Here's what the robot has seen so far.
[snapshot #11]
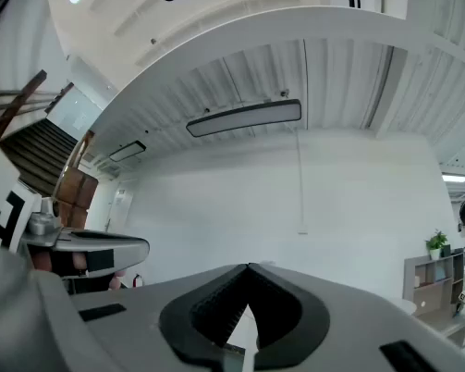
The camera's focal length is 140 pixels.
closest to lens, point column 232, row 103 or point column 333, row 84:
Point column 333, row 84
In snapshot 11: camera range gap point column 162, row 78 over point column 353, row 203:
0.22 m
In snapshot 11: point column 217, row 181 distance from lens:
1.80 m
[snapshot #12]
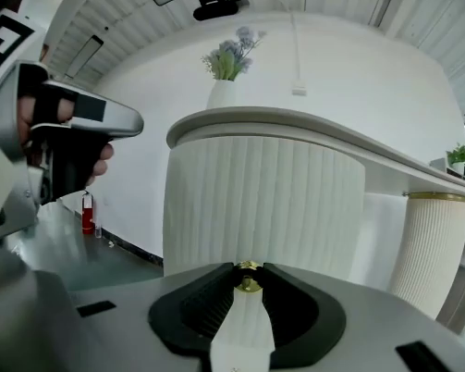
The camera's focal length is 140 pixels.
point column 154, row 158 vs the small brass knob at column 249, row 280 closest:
The small brass knob at column 249, row 280
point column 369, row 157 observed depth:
0.16 m
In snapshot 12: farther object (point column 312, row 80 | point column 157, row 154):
Point column 157, row 154
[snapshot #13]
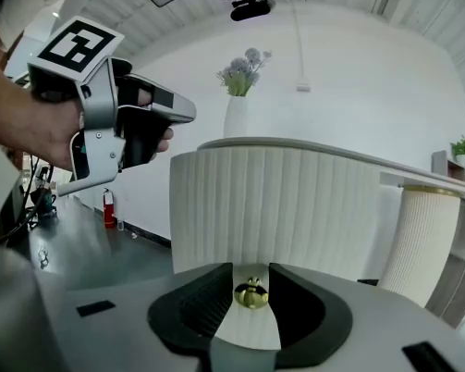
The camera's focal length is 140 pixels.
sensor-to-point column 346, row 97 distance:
0.65 m
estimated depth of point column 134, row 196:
1.32 m
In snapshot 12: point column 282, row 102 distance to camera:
0.76 m
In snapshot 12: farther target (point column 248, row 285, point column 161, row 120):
Point column 161, row 120
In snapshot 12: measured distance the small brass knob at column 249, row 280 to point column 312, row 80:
1.11 m
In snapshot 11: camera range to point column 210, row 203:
1.70 m
